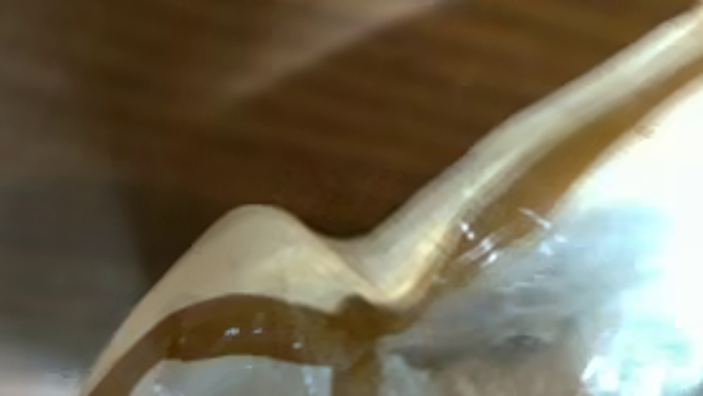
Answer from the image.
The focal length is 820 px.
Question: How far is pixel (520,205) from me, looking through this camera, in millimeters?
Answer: 83 mm.

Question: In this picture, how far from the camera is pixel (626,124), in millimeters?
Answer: 80 mm.

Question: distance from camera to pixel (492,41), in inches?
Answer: 3.1 in.

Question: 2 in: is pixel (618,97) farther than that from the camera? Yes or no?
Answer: Yes.

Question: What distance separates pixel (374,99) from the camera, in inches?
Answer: 3.2 in.

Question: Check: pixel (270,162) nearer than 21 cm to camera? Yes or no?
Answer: Yes.

